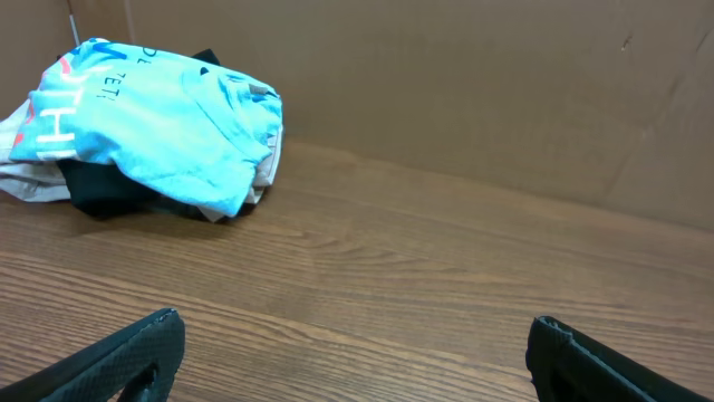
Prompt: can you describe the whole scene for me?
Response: a crumpled pile of fabric sits at the upper left, with a bright blue printed piece on top and black and light grey cloth under it. the rest of the brown wood-grain surface is mostly empty, with a plain brown panel behind it. two dark gripper fingers poke in from the bottom corners.

Prompt: What is the depth gap between the gripper fingertips and the blue shirt at [156, 123], along the approach direction only in cm?
Response: 26.3 centimetres.

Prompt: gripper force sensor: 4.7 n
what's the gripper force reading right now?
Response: the gripper force sensor reads 4.7 n.

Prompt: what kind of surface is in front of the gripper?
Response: it's a brown surface with a wood grain look.

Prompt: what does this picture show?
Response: it shows a bunched-up pile of blue, black and grey cloth on a brown wood-grain surface, seen from between two dark gripper fingers.

